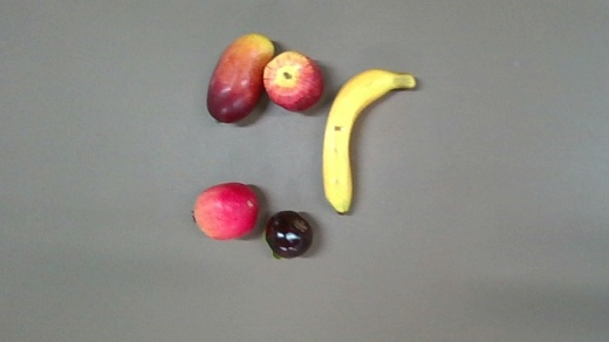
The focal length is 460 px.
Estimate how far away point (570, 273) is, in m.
0.56
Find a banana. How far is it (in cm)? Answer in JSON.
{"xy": [369, 86], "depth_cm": 54.9}
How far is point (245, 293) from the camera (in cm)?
63.2
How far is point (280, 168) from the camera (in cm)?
61.2
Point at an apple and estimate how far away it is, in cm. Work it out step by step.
Location: (293, 77)
Endpoints: (271, 59), (314, 102)
Size in pixels = √((314 − 271)² + (102 − 59)²) = 61 px
Physical size ≈ 7.1 cm
Depth = focal length × physical size / size in pixels = 460 × 7.1 / 61 = 53.5 cm
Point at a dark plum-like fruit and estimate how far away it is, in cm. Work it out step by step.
Location: (288, 236)
Endpoints: (265, 234), (312, 234)
Size in pixels = 312 − 265 = 47 px
Physical size ≈ 5.8 cm
Depth = focal length × physical size / size in pixels = 460 × 5.8 / 47 = 56.8 cm
